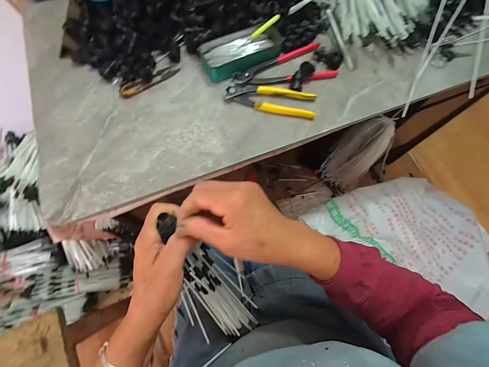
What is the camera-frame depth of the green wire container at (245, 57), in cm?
44.5
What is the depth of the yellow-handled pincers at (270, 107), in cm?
42.4
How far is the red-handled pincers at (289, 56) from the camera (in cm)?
45.1
